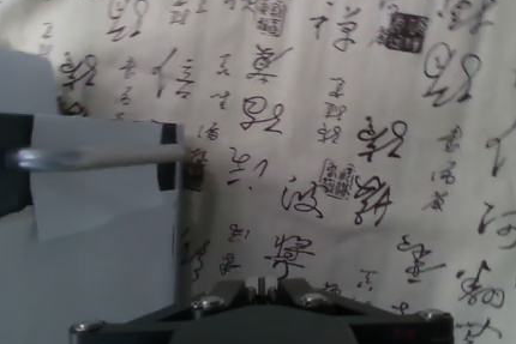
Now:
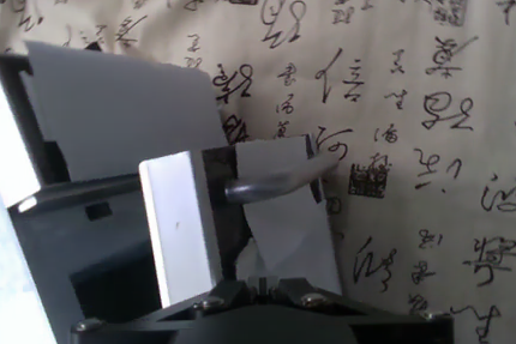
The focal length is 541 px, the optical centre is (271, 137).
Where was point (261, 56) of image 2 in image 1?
[105, 49]
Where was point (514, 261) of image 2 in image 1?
[307, 259]
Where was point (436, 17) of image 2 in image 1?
[258, 26]
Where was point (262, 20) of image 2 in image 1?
[108, 15]
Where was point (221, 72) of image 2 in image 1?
[68, 60]
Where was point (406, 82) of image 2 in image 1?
[229, 84]
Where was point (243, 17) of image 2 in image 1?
[92, 10]
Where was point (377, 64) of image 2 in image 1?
[206, 65]
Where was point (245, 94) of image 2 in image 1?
[89, 83]
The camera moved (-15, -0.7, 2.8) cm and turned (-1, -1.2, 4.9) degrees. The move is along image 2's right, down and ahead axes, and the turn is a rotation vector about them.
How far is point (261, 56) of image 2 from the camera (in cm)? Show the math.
Match in image 1: (105, 49)
Lens distortion: small
Corrected for the turn = (105, 49) rotated by (1, 1.2, -4.9) degrees = (110, 54)
Shift in x = 110 - 261 = -151 px
Pixels from centre = 110 - 271 = -161 px
Depth = (focal length · move right - pixels from centre · move ahead) / shift = (541 · (-15) - (-161) · 2.8) / (-151) = (-8115 - (-450.8)) / (-151) = -7664.2 / (-151) = 50.8 cm
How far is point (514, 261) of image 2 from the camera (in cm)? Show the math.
Match in image 1: (307, 259)
Lens distortion: small
Corrected for the turn = (307, 259) rotated by (1, 1.2, -4.9) degrees = (328, 245)
Shift in x = 328 - 514 = -186 px
Pixels from centre = 328 - 271 = 57 px
Depth = (focal length · move right - pixels from centre · move ahead) / shift = (541 · (-15) - 57 · 2.8) / (-186) = (-8115 - 159.6) / (-186) = -8274.6 / (-186) = 44.5 cm
